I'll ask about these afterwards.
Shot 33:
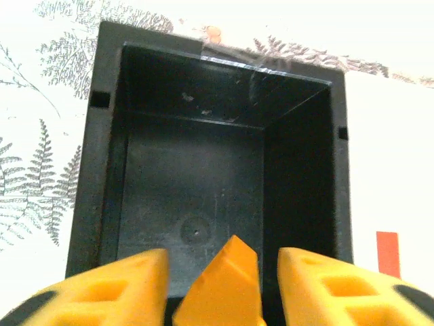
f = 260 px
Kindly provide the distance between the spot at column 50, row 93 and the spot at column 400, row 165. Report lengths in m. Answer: 0.265
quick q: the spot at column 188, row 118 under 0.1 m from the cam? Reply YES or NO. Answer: NO
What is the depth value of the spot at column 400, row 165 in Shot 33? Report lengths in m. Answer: 0.213
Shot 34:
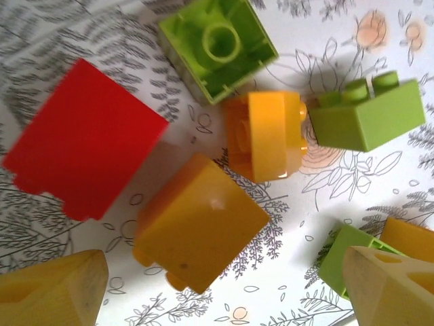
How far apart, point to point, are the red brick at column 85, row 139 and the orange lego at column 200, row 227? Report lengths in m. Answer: 0.046
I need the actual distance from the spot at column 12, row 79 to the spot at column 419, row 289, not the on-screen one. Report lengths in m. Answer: 0.143
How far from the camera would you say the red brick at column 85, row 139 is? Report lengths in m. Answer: 0.077
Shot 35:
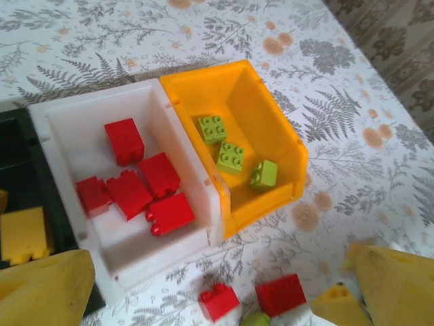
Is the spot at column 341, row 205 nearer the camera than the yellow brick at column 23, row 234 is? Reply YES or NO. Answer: NO
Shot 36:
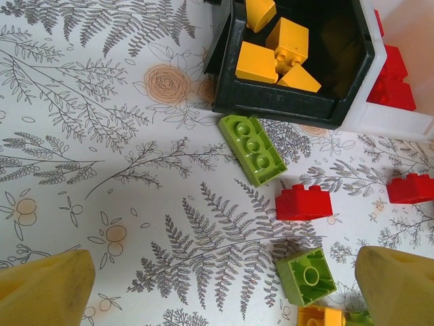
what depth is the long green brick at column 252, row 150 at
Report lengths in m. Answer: 0.225
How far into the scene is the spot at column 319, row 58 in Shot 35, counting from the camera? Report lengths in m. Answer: 0.501
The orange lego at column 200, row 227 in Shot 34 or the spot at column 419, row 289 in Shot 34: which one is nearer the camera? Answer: spot at column 419, row 289 in Shot 34
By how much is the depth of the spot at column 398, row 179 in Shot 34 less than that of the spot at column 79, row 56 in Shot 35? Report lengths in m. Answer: 0.198
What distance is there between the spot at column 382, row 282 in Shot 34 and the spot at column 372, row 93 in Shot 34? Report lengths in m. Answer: 0.071
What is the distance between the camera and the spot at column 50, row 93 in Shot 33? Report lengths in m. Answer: 0.168
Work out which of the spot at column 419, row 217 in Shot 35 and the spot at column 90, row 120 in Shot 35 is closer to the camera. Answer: spot at column 90, row 120 in Shot 35
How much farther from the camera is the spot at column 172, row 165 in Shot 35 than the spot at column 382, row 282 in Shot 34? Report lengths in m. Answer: 0.228
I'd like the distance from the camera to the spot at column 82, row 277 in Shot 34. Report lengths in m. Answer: 0.080
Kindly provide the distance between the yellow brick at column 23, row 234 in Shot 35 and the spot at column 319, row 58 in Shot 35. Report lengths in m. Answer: 0.524
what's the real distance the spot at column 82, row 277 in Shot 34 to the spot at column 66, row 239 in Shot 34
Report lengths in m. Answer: 0.038
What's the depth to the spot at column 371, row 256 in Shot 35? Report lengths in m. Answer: 0.085
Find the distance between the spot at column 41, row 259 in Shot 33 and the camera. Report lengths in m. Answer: 0.153
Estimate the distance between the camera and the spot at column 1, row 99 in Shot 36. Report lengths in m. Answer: 0.183
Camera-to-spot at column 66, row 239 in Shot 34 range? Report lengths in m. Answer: 0.110
